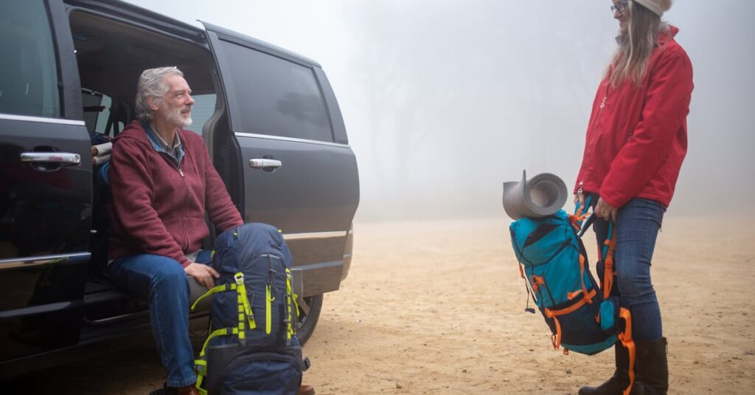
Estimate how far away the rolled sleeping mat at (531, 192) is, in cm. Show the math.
Edge pixels: (502, 194), (567, 194)
Real span ≈ 31.6 cm
Span in the image = 567 − 502 = 65 px
Focal length ≈ 630 px
Depth = focal length × real span ÷ span in the image = 630 × 31.6 ÷ 65 = 306.3 cm
